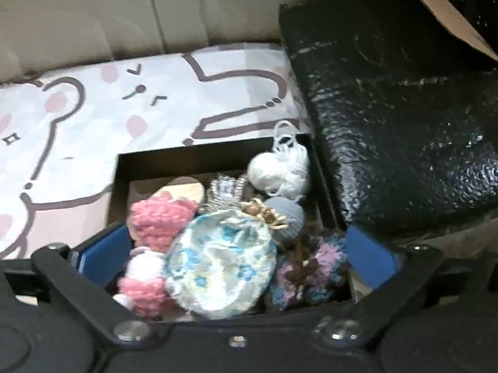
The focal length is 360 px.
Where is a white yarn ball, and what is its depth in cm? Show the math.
Location: (278, 169)
Endpoints: (263, 192), (306, 150)
Span in the image = √((306 − 263)² + (192 − 150)²) = 60 px
True span ≈ 5.6 cm
Distance = focal length × true span / span in the image = 360 × 5.6 / 60 = 33.6 cm
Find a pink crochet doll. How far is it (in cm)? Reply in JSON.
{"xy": [155, 227], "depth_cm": 28.7}
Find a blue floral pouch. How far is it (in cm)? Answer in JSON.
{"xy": [223, 266], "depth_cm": 25.9}
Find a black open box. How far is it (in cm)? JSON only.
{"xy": [127, 169], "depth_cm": 35.9}
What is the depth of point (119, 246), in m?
0.114
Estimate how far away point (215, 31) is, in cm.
54.6
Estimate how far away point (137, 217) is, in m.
0.288
